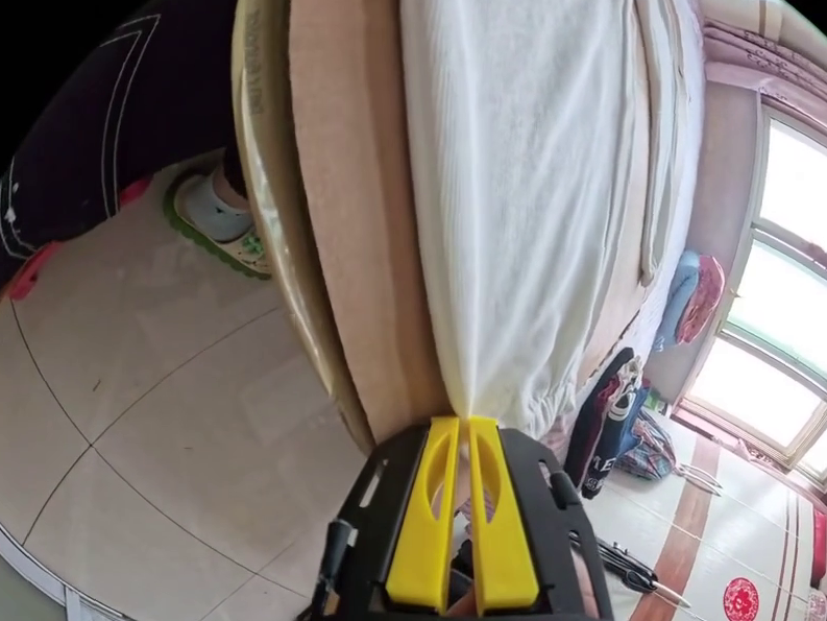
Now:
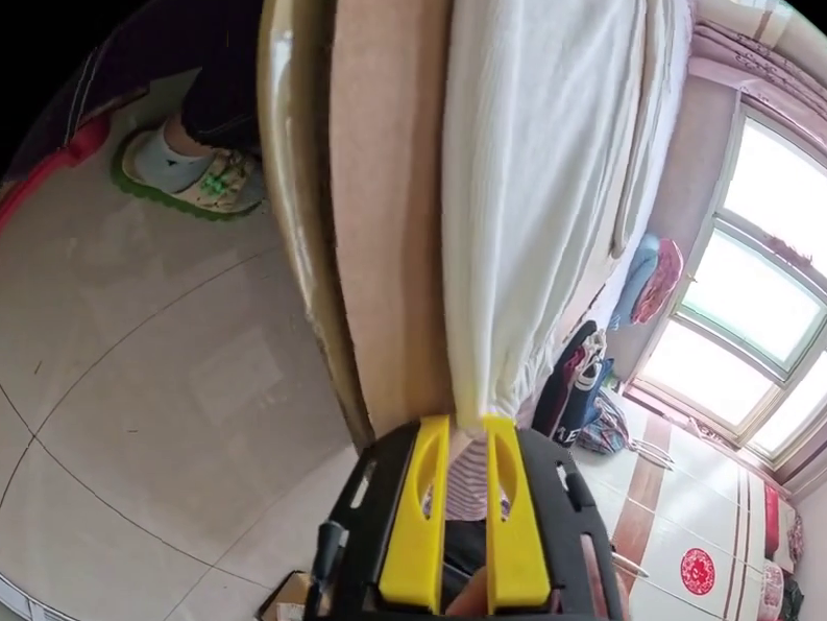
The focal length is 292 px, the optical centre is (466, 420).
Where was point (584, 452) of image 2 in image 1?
[629, 477]
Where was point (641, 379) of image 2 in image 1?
[690, 400]
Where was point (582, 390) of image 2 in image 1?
[615, 420]
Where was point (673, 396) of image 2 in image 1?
[722, 417]
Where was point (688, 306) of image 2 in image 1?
[733, 322]
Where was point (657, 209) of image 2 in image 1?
[694, 224]
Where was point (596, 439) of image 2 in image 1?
[641, 465]
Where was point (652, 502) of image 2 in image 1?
[698, 529]
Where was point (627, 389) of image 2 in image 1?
[675, 412]
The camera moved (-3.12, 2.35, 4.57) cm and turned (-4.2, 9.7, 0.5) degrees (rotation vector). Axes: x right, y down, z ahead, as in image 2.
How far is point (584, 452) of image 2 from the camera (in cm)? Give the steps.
In image 1: (629, 477)
Lens distortion: too large to triangulate
Estimated depth ≈ 220.5 cm
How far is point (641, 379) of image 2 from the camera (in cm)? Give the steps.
In image 1: (690, 400)
Lens distortion: too large to triangulate
Estimated depth ≈ 305.7 cm
